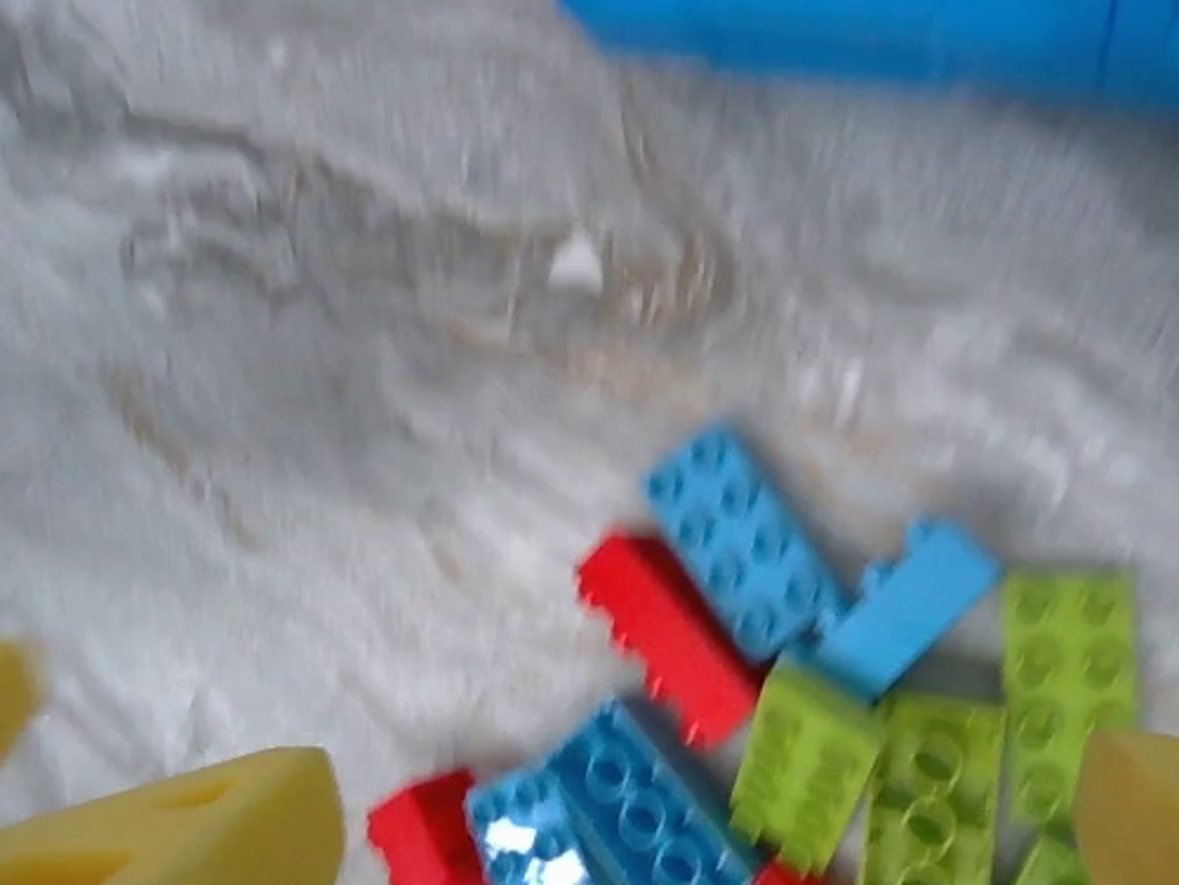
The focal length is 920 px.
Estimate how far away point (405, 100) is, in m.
0.353
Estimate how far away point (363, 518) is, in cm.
33.2
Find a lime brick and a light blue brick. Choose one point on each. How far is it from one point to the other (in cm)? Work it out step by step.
Lime brick: at (1074, 650), depth ~ 23.7 cm
Light blue brick: at (650, 810), depth ~ 25.9 cm
Gap across the image ~ 12.2 cm
Depth gap = 25.9 - 23.7 = 2.2 cm
Distance = sqrt(gap across the image**2 + depth gap**2) = sqrt(12.2**2 + 2.2**2) = 12.4 cm
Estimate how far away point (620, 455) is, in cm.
30.0
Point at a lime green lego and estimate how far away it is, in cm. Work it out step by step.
Position in the image: (933, 810)
Opposite edges: (867, 827), (991, 839)
Size in pixels = sqrt((991 - 867)**2 + (839 - 827)**2) = 125 px
Real size ~ 3.1 cm
Depth = focal length * real size / size in pixels = 920 * 3.1 / 125 = 22.8 cm
